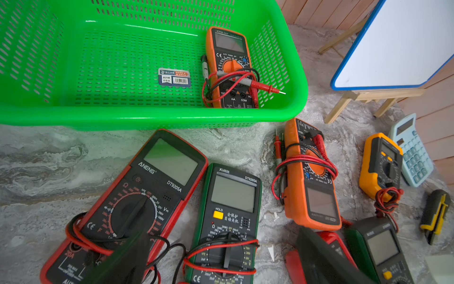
If the arm must stay on the far side of the red-cased meter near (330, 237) from the red-framed multimeter near (144, 201), which side of the red-cased meter should it be on, right or left? -> right
From this camera angle, which side of the red-framed multimeter near (144, 201) should you avoid searching to find the red-cased meter: left or right? -> left
Putting the orange multimeter near (227, 50) into the spot the orange-cased black-faced multimeter near (382, 158) currently occupies means moving it which way in the image, right or left? -> right
With image rows numbered from the top starting at zero, is the row number of the red-cased meter smaller than that of the orange multimeter near (227, 50)? -> no
If x were measured rightward from the left edge, which of the bright green perforated plastic basket near (84, 52) and the image centre would have the higher x, the object or the centre? -> the centre
Compared with the spot now at the image centre, does the orange-cased black-faced multimeter near (382, 158) slip out of the picture earlier or later when the camera turns left? -> earlier
